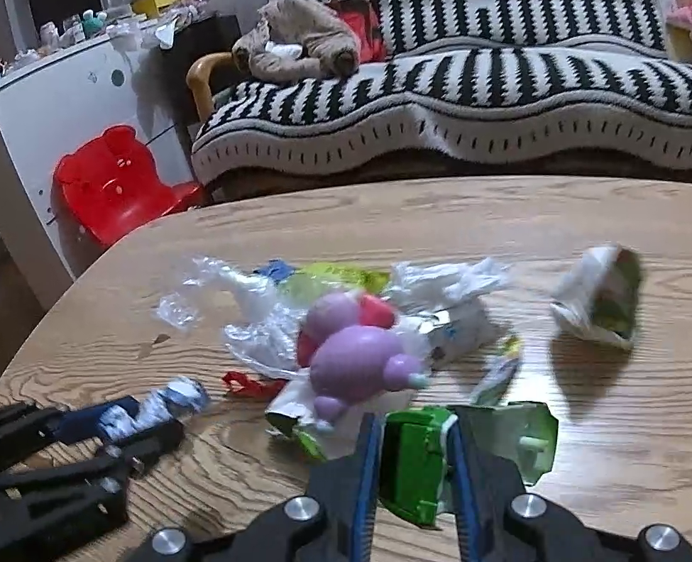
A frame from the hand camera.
**which one closer to camera, the surface at (x=190, y=240) or the surface at (x=607, y=171)?
Options: the surface at (x=190, y=240) | the surface at (x=607, y=171)**
the surface at (x=190, y=240)

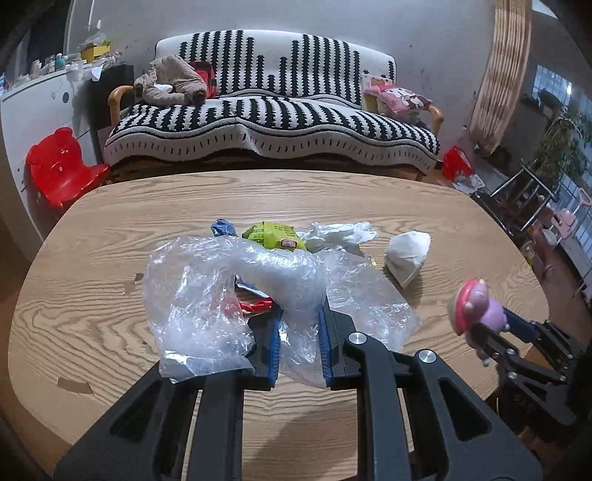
**which one closer to camera, the surface at (x=464, y=127) or the surface at (x=208, y=345)?
Options: the surface at (x=208, y=345) | the surface at (x=464, y=127)**
the surface at (x=208, y=345)

